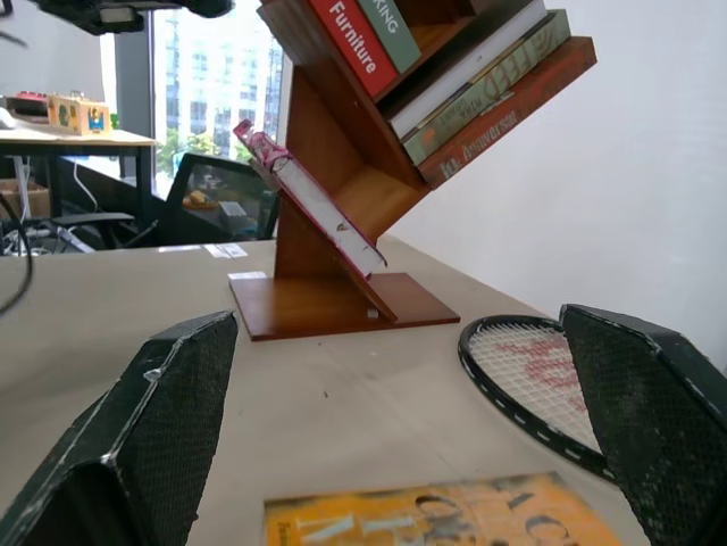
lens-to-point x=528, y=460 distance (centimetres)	37.8
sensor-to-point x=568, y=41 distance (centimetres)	49.4
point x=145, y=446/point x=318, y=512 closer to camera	point x=145, y=446
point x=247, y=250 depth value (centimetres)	77.7
